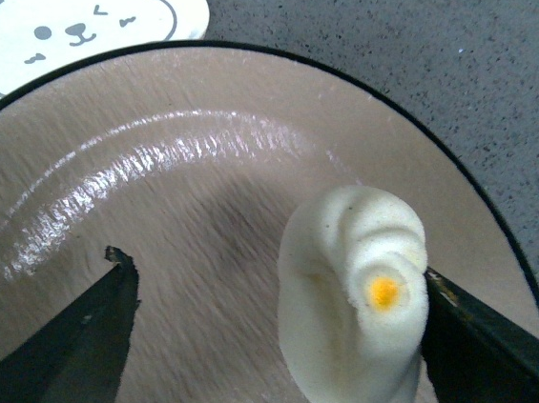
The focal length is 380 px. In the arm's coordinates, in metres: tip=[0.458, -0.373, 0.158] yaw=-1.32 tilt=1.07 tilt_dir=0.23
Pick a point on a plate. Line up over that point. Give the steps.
Plate: at (175, 154)
Spot straight below the gripper: (248, 312)
Error right in the picture ≈ -0.031 m
Error up in the picture ≈ 0.060 m
Picture right, in the arm's axes = (cos(yaw), sin(yaw)) = (cos(-1.32), sin(-1.32)) = (0.248, -0.969)
Picture up, in the arm's axes = (-sin(yaw), cos(yaw)) = (0.969, 0.248)
Move = error right * picture right + error up * picture up = -0.031 * (0.248, -0.969) + 0.060 * (0.969, 0.248) = (0.050, 0.045) m
Goal = tip + move = (0.458, -0.373) + (0.050, 0.045) = (0.508, -0.328) m
Distance to move = sqrt(0.050^2 + 0.045^2) = 0.067 m
Already lined up (within 0.02 m)? 0.067 >= 0.02, so no
